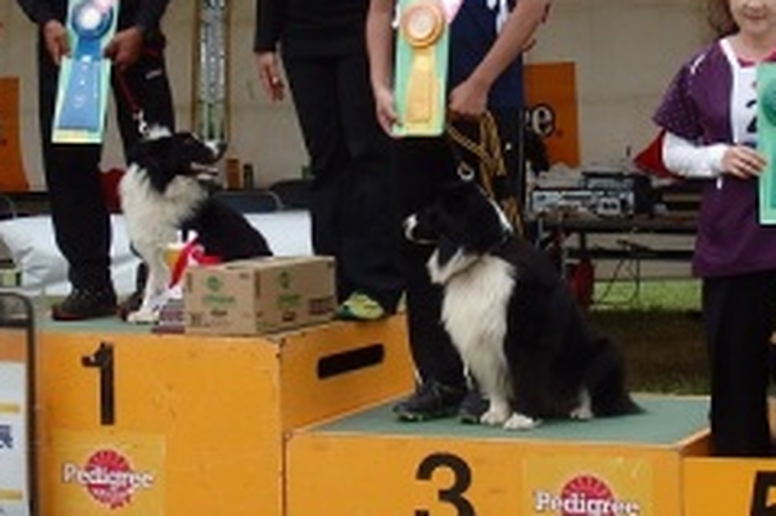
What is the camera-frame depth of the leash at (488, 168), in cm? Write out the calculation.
Edge pixels: (514, 110), (517, 229)
Real span parallel to the image plane ≈ 32.5 cm
Span in pixels = sqrt((517 - 514)^2 + (229 - 110)^2) = 119 px
Focal length ≈ 2540 px
Distance = focal length * real span / span in pixels = 2540 * 32.5 / 119 = 693.7 cm
